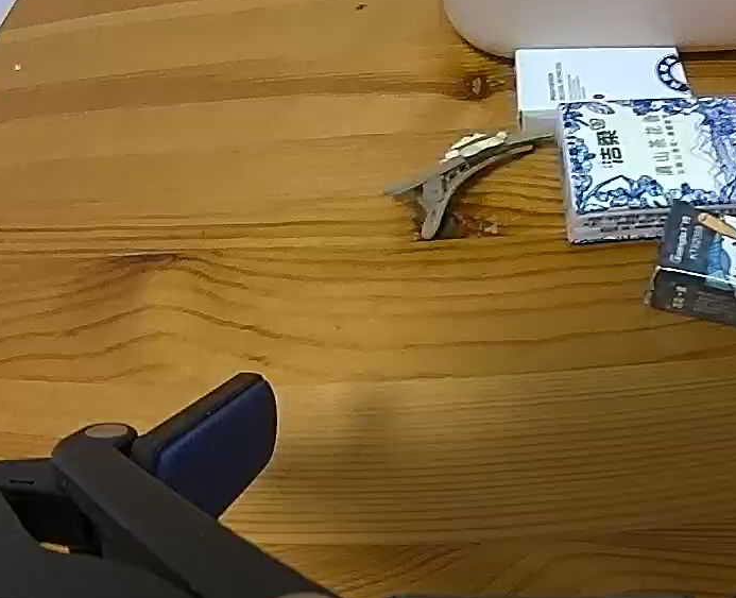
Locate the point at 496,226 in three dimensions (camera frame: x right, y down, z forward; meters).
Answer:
(0.040, -0.023, 0.248)

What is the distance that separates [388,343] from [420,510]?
5.2 cm

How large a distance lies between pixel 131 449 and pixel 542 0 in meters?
0.208

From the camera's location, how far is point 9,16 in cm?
37.8

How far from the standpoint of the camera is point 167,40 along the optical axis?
1.096 feet

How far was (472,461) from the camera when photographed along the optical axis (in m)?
0.207

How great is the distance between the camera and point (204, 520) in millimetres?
83

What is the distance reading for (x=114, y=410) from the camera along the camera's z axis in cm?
23.6

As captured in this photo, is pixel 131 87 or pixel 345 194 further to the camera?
pixel 131 87

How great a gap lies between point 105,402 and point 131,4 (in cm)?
21.2

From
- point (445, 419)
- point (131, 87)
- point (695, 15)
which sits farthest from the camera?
point (131, 87)

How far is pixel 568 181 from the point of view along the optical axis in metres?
0.229

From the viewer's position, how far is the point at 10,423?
239 millimetres

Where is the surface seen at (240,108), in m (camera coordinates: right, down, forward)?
(-0.051, -0.072, 0.300)

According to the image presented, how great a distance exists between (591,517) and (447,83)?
17.0 cm

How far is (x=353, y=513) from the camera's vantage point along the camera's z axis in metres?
0.205

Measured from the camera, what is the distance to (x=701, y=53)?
0.898ft

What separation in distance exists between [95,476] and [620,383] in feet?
0.513

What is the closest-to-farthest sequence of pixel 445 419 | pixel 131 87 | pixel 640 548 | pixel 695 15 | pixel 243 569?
pixel 243 569
pixel 640 548
pixel 445 419
pixel 695 15
pixel 131 87

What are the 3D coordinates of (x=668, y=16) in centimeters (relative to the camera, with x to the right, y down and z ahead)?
(10.2, -9.7, 24.7)

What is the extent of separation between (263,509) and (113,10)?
0.263 meters

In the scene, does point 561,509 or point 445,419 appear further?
point 445,419

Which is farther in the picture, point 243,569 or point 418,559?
point 418,559
